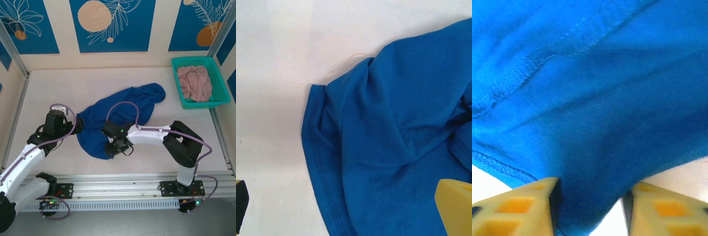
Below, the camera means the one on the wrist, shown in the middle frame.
depth reading for the stitched hem at x=313, y=162: 8.9 inches
the stitched hem at x=313, y=162 horizontal side vs hand: left
